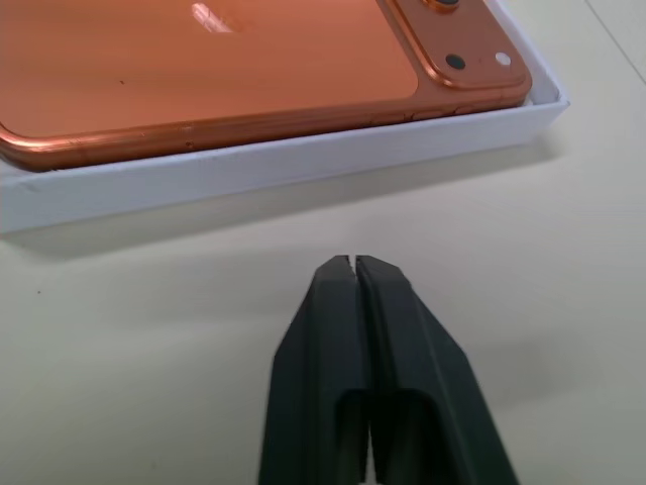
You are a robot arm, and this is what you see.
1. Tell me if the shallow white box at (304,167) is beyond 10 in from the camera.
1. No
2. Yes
1
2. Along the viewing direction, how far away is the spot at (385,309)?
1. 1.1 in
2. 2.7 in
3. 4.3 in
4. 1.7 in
2
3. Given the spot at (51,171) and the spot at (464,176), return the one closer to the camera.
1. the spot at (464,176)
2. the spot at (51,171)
2
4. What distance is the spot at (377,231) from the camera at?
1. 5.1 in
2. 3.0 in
1
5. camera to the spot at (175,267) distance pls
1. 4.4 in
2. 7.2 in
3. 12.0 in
1
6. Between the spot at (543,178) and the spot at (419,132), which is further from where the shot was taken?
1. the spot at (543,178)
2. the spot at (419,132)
1
